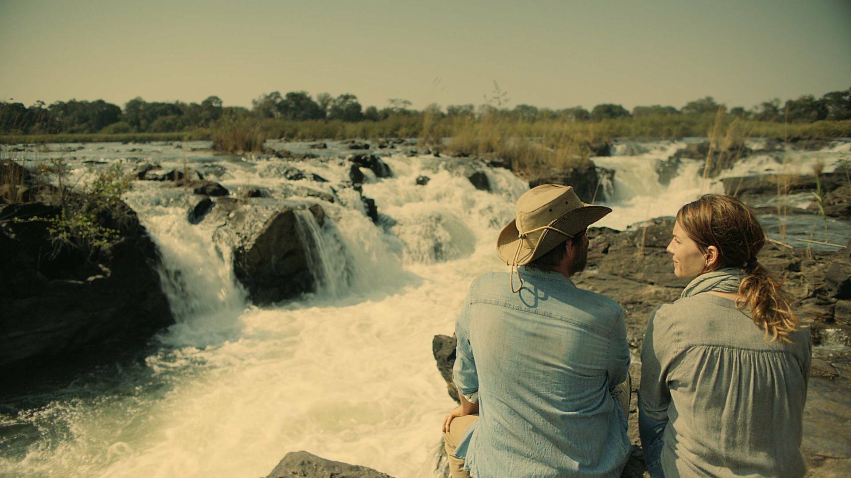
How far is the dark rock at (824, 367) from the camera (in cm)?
351.6
